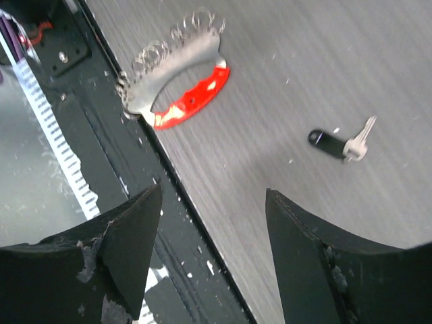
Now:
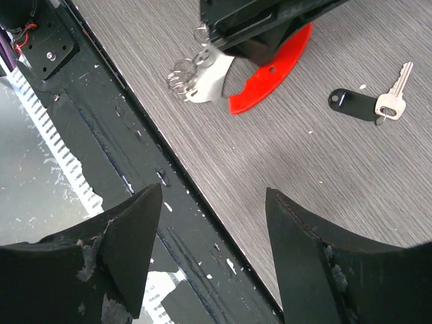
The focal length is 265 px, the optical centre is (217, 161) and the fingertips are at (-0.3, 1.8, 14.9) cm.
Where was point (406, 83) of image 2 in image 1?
[368, 133]
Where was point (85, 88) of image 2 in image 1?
[93, 92]
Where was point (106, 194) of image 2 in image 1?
[102, 192]
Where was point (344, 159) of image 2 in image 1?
[315, 187]
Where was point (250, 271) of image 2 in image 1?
[226, 273]
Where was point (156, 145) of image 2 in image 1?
[155, 154]
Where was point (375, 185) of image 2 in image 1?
[336, 212]
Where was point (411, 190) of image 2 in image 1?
[363, 218]
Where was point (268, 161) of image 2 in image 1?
[253, 181]
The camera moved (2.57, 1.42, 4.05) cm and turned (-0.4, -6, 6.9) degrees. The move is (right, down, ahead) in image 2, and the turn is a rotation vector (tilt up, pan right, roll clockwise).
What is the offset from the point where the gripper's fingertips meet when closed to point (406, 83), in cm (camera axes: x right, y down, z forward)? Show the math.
Match in image 1: (368, 133)
Lens distortion: small
With the camera's turn undone = (368, 133) rotated by (0.4, 6, -6.9) degrees = (402, 108)
Parallax in y = 108 - 83 = 25 px
Pixels from centre = 108 - 161 = -53 px
Depth = (focal length × move down - pixels from centre × move ahead) / parallax = (265 × 1.42 - (-53) × 4.05) / 25 = (376.3 - (-214.65)) / 25 = 590.95 / 25 = 23.6 cm
Right of the camera ≈ 17.1 cm
Down from the camera ≈ -7.1 cm
Offset = (right, down, depth) - fingertips = (17.1, -7.1, 23.6) - (-0.3, 1.8, 14.9) = (17.4, -8.9, 8.7) cm
Between the fingers? no
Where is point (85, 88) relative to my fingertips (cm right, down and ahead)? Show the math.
Match in image 1: (93, 92)
Lens distortion: small
With the camera's turn undone = (93, 92) rotated by (0.4, 6, -6.9) degrees = (118, 106)
Parallax in x = 118 - 85 = 33 px
Pixels from centre = 118 - 217 = -99 px
Depth = (focal length × move right - pixels from centre × move ahead) / parallax = (265 × 2.57 - (-99) × 4.05) / 33 = (681.05 - (-400.95)) / 33 = 1082 / 33 = 32.8 cm
Right of the camera = (x - centre x) × depth / focal length = (85 - 217) × 32.8 / 265 = -16.3 cm
Down from the camera = (y - centre y) × depth / focal length = (88 - 161) × 32.8 / 265 = -9.0 cm
Offset = (right, down, depth) - fingertips = (-16.3, -9.0, 32.8) - (-0.3, 1.8, 14.9) = (-16.0, -10.8, 17.9) cm
Between the fingers? no
